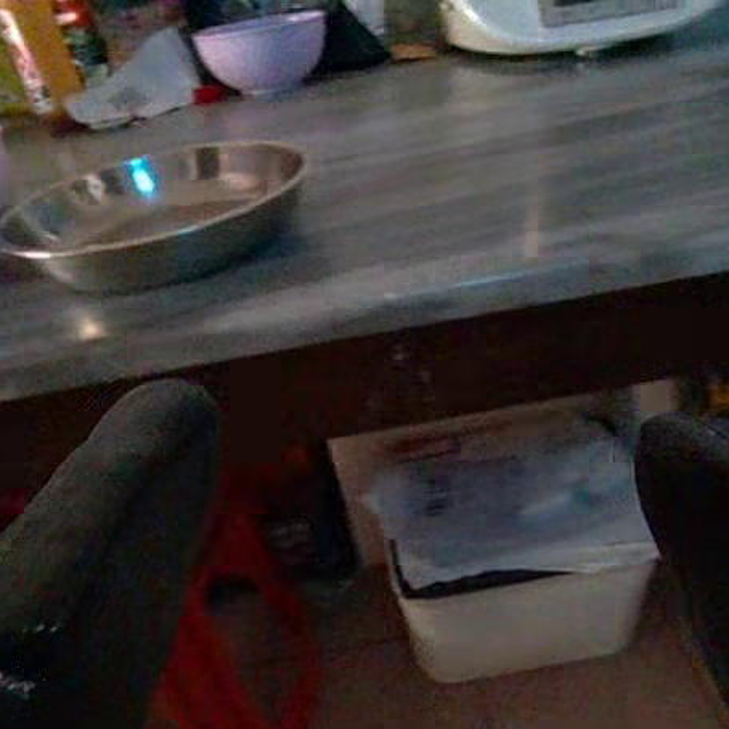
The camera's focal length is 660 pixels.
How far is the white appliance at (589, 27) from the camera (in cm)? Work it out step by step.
Real size: about 21.8 cm
Opposite edges: (445, 27), (680, 27)
Apparent size = 680 - 445 = 235 px
Distance from the camera = focal length * real size / apparent size = 660 * 21.8 / 235 = 61.2 cm
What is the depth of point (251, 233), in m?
0.277
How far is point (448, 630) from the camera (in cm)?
81.2
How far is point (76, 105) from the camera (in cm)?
60.7
